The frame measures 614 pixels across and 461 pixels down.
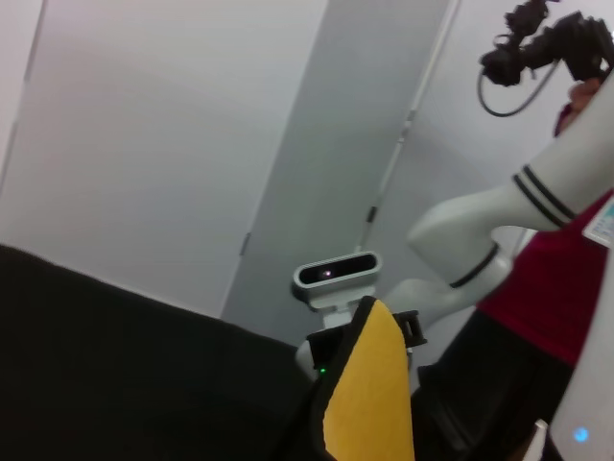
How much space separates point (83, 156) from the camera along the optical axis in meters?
0.920

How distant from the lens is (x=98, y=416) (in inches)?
25.08

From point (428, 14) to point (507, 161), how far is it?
1.245 ft

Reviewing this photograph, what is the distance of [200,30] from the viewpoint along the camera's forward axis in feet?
2.900

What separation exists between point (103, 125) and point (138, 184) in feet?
0.342

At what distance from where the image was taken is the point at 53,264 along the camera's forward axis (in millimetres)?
949

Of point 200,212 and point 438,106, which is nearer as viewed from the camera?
point 200,212

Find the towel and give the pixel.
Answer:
(369, 394)

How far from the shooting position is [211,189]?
94.2cm

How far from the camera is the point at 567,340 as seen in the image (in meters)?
0.915

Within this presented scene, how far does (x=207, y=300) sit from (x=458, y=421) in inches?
18.19

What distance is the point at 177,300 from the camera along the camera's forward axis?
38.24 inches

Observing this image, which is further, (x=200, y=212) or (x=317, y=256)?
(x=317, y=256)

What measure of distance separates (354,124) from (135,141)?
60.4 centimetres

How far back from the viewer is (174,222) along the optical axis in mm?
949

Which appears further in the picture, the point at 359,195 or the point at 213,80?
the point at 359,195

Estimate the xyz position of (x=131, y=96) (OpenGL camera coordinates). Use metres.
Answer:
(-0.259, 0.210, -0.902)

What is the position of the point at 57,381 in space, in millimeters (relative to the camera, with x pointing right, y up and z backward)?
(-275, -167, -666)
